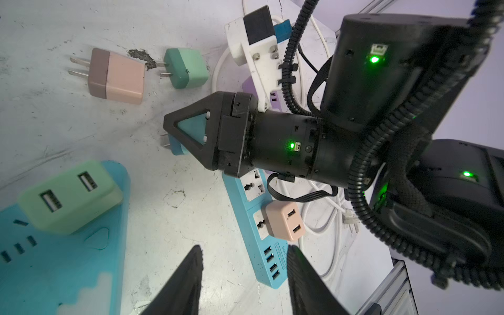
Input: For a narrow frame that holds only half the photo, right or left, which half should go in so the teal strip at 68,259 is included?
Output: left
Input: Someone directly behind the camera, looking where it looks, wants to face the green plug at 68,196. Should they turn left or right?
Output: left
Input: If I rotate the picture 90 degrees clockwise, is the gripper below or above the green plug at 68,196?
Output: below
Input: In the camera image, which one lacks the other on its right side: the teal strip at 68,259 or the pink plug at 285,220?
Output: the pink plug
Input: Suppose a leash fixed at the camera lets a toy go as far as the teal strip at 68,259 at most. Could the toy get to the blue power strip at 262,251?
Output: no
